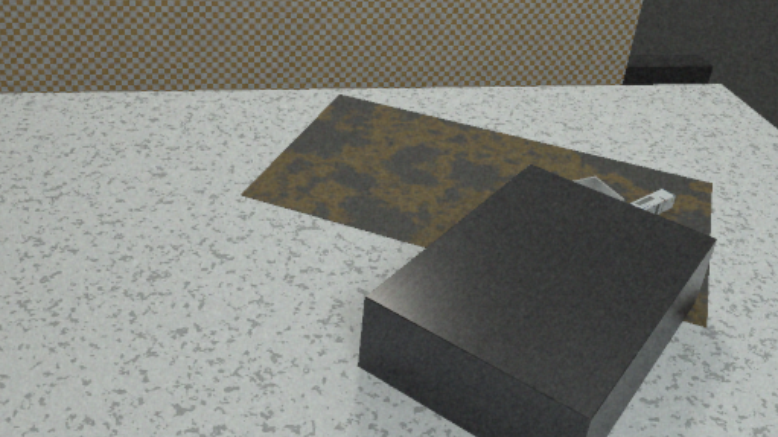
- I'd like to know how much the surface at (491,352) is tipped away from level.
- 0 deg
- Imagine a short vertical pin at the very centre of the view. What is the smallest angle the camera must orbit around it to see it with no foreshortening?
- 34 deg
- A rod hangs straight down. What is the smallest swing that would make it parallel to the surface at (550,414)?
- 0 deg
